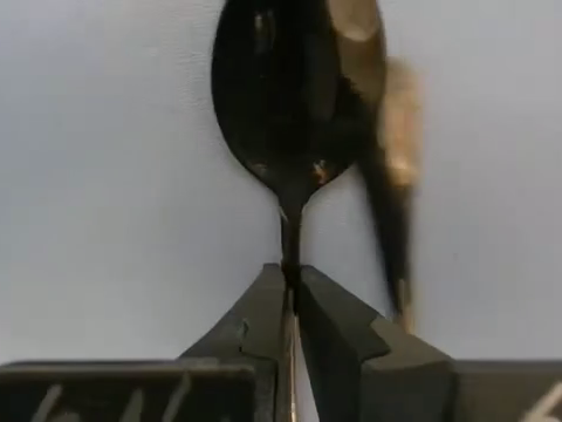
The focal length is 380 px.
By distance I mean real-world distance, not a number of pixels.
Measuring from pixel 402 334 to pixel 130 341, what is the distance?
7.7 cm

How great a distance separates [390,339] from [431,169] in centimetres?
3.8

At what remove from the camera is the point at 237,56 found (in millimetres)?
82

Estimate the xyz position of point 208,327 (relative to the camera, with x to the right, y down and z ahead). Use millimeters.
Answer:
(-20, 31, 101)

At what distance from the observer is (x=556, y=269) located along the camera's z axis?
0.284ft

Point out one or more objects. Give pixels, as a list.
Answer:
- black spoon [296,95]

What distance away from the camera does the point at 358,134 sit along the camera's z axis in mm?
84

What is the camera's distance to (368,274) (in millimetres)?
92

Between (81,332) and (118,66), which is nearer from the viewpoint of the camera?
(118,66)

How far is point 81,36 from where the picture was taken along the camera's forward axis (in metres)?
0.083

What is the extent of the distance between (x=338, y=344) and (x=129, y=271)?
0.198 feet

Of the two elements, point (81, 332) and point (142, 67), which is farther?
point (81, 332)

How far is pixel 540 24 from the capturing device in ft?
0.242

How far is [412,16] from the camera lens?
2.98 inches

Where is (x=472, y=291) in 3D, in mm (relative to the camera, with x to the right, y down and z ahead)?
(44, 19, 90)

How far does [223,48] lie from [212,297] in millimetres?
60

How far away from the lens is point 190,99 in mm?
84
